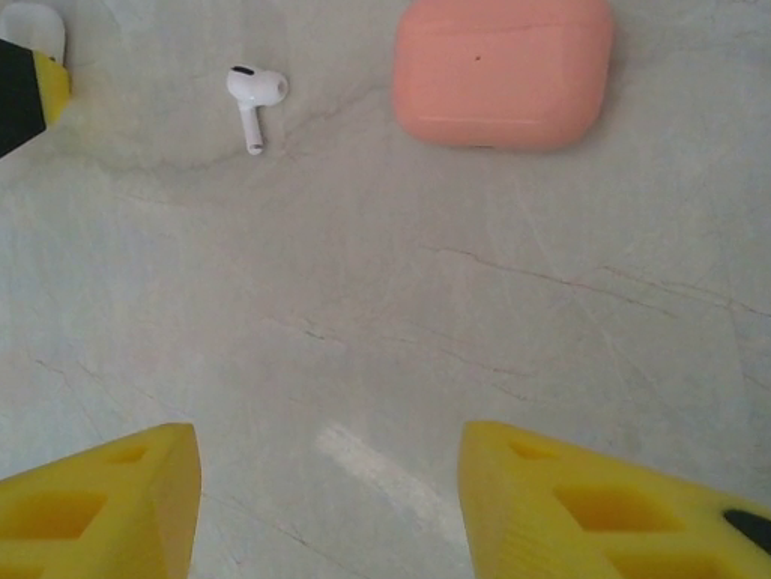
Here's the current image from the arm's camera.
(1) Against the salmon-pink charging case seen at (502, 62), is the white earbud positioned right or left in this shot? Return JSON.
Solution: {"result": "left"}
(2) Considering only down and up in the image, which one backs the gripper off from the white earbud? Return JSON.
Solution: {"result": "down"}
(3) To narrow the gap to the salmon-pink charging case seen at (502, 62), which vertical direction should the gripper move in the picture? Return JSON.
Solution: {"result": "up"}
